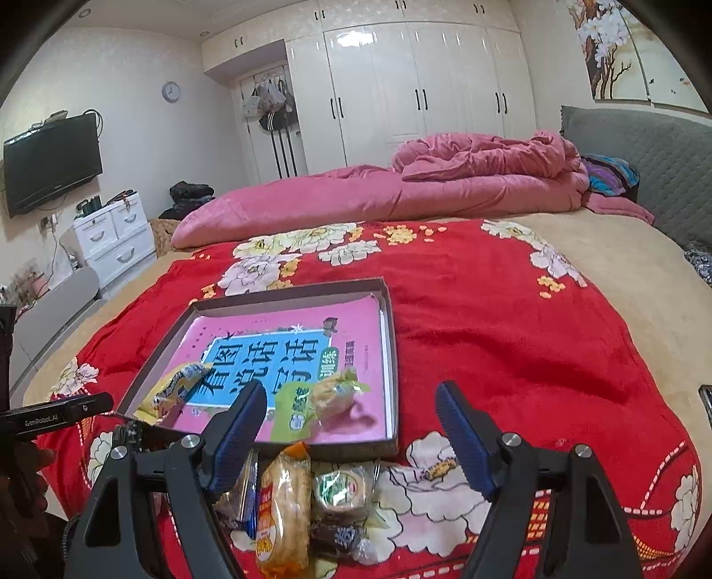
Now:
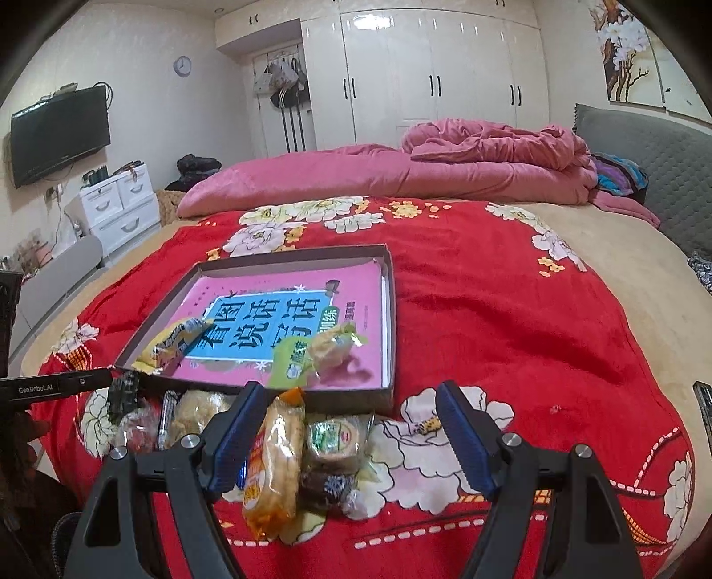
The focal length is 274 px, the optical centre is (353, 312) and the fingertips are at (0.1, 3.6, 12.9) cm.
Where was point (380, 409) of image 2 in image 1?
[386, 456]
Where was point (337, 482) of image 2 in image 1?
[347, 534]
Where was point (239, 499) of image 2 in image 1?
[252, 548]
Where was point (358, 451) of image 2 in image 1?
[365, 502]
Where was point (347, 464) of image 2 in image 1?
[356, 514]
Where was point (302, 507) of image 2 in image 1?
[314, 556]
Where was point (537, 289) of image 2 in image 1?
[538, 313]
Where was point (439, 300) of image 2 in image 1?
[440, 335]
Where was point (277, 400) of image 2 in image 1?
[282, 455]
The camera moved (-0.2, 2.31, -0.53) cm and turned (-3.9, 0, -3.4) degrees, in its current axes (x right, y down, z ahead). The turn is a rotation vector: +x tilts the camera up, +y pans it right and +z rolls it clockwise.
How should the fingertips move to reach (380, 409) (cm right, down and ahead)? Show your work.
Match in image 1: (386, 456)
Lens distortion: too large to triangulate
Depth ≈ 19.4 cm
Right of the camera ≈ 2.0 cm
Down from the camera ≈ 7.2 cm
Offset = (right, down, depth) − fingertips = (2.0, 7.2, 19.4) − (0.1, 3.6, 12.9) = (1.9, 3.6, 6.5) cm
Would the fingertips close on that exact spot? no
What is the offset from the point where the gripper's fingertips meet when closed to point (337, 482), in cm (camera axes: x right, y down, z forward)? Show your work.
Match in image 1: (347, 534)
Lens distortion: too large to triangulate
Depth ≈ 13.5 cm
Right of the camera ≈ -0.9 cm
Down from the camera ≈ 9.8 cm
Offset = (right, down, depth) − fingertips = (-0.9, 9.8, 13.5) − (0.1, 3.6, 12.9) = (-1.0, 6.2, 0.6) cm
Would the fingertips close on that exact spot? no
